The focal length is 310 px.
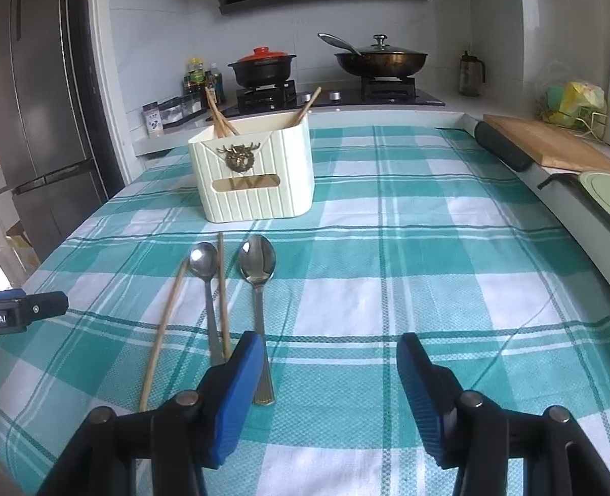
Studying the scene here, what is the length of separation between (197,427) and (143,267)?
370mm

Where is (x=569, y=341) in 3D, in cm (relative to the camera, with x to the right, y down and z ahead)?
(23.5, 8.3, 19.3)

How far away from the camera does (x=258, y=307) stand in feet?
0.977

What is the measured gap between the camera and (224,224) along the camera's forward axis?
449 millimetres

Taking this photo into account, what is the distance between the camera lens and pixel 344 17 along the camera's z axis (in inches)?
41.85

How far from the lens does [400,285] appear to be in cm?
29.7

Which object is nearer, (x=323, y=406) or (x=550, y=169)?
(x=323, y=406)

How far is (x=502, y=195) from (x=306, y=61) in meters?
1.122

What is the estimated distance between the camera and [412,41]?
1.070 meters

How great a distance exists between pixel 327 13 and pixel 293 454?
1.455 m

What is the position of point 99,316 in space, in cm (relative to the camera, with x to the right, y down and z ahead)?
(-24.8, 7.9, 30.9)

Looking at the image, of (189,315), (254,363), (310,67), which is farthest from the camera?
(310,67)

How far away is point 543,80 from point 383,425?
99.8 centimetres

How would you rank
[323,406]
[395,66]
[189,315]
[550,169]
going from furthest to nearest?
[395,66], [550,169], [189,315], [323,406]

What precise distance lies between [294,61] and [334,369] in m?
1.352

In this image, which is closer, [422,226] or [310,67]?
[422,226]

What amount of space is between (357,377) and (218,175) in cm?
31.4

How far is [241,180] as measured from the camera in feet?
1.352

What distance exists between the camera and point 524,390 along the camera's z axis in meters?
0.174

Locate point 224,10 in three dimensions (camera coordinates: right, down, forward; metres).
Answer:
(-0.369, -1.022, 1.023)

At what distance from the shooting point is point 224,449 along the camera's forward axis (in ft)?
0.219

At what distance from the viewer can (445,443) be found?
61 millimetres

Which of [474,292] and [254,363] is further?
[474,292]
